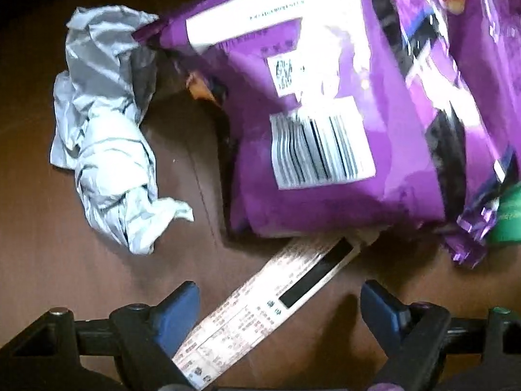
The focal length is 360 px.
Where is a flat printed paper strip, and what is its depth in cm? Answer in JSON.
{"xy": [266, 305], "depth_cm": 16.0}
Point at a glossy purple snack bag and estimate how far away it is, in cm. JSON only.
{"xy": [381, 85], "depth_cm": 11.4}
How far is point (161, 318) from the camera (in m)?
0.099
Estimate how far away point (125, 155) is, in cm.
13.9
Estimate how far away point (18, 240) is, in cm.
15.7
